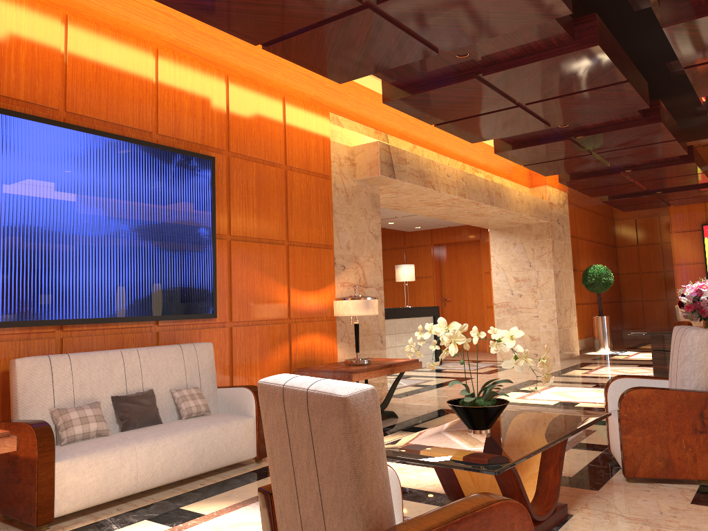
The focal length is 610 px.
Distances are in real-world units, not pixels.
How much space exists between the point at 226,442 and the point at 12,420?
4.63 ft

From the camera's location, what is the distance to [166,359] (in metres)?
4.68

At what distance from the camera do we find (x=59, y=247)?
4313mm

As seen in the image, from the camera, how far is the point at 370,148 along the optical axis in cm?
743

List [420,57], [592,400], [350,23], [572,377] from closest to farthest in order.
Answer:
1. [350,23]
2. [420,57]
3. [592,400]
4. [572,377]

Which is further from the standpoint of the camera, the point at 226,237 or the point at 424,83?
the point at 424,83

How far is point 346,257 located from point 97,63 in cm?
350

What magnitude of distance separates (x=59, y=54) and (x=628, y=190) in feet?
35.3

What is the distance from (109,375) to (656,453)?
3.66 metres

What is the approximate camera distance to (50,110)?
4424mm

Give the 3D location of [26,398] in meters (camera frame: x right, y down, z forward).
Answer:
(-2.04, 0.98, 3.82)

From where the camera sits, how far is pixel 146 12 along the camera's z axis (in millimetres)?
5198

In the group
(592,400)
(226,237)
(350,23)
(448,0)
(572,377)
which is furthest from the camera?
(572,377)

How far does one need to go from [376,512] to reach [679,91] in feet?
30.3

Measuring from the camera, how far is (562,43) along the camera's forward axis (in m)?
5.28

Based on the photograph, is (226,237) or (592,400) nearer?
(226,237)

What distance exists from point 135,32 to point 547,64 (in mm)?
3574

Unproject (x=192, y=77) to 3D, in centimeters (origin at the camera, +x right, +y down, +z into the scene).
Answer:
(-145, -147, 551)

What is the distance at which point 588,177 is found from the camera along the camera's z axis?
10744 millimetres

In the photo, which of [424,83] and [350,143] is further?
[350,143]

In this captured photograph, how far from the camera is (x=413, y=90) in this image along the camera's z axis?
243 inches

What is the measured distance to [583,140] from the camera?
26.8 feet

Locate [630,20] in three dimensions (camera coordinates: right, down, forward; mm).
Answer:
(2994, -2391, 6642)
